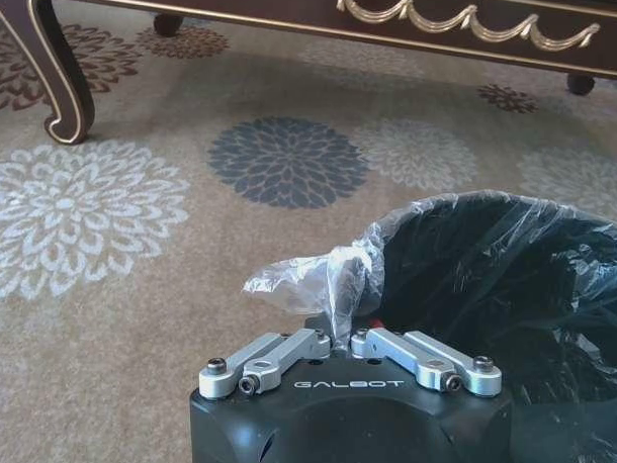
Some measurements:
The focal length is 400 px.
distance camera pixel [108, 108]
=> About 40.1 inches
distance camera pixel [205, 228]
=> About 29.9 inches
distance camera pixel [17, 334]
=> About 22.5 inches
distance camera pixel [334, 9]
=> About 26.8 inches
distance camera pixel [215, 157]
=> About 36.5 inches
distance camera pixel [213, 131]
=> About 39.3 inches
